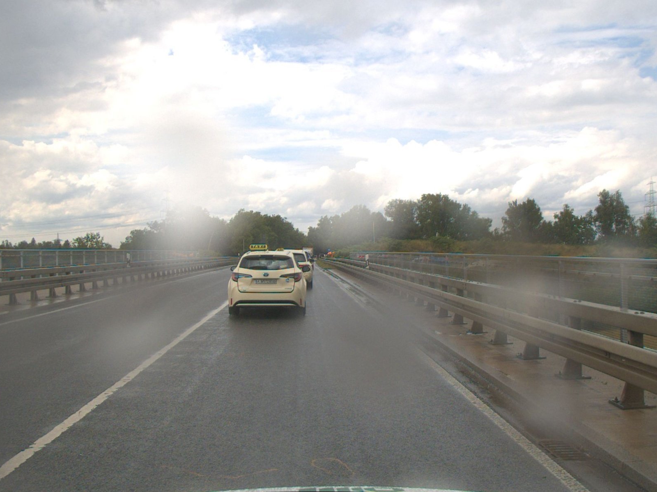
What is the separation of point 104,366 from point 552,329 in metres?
5.48

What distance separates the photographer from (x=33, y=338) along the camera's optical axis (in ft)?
35.5

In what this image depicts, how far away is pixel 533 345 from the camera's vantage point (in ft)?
28.6

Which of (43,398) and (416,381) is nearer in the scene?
(43,398)

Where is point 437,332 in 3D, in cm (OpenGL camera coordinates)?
(191, -144, -1163)

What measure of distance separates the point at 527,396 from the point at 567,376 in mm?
789

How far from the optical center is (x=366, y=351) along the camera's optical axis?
9.82m

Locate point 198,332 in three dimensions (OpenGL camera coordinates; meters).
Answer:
(-2.30, -1.47, -11.73)

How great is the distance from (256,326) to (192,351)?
126 inches

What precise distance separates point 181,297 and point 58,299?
372cm

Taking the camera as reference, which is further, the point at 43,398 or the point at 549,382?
the point at 549,382

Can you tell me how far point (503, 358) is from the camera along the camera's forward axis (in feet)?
28.6

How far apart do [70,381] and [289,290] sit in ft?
23.0

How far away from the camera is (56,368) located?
8.29 metres

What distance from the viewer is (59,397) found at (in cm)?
664

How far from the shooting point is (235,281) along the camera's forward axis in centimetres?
1422

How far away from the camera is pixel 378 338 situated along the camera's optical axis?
1140cm

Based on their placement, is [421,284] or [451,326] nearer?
[451,326]

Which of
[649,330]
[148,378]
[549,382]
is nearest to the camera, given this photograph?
[649,330]

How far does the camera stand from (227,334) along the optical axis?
457 inches

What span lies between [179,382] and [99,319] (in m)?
7.30

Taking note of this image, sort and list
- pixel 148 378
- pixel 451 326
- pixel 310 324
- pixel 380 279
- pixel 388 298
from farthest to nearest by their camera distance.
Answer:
1. pixel 380 279
2. pixel 388 298
3. pixel 310 324
4. pixel 451 326
5. pixel 148 378

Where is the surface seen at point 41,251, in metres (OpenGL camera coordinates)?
(-11.52, -0.19, -26.43)
